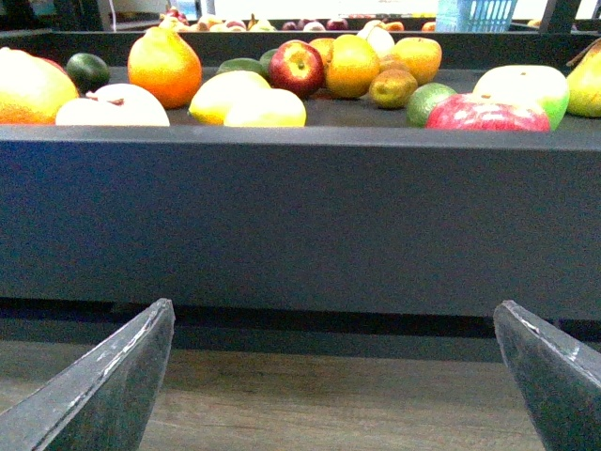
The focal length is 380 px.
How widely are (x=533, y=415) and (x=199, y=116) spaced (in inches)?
15.04

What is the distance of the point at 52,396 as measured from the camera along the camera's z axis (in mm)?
64

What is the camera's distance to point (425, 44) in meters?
0.558

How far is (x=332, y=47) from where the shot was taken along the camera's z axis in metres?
0.525

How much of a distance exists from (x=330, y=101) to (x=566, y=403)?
1.638 ft

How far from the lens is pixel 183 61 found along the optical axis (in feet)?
1.529

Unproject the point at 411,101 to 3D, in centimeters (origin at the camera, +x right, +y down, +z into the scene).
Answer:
(12.7, -14.7, 42.5)

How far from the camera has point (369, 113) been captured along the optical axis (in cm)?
48.2

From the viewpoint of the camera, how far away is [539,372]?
3.29 inches

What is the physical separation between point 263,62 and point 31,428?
56.9cm

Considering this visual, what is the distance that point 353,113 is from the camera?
0.481 meters

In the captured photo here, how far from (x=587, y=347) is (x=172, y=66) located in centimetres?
49.1

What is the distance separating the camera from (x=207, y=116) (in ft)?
1.261

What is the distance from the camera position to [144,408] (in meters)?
0.085

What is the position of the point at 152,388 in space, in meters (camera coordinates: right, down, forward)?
(-0.035, 0.038, 0.088)

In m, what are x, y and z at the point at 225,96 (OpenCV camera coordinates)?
(-0.075, -0.134, 0.374)
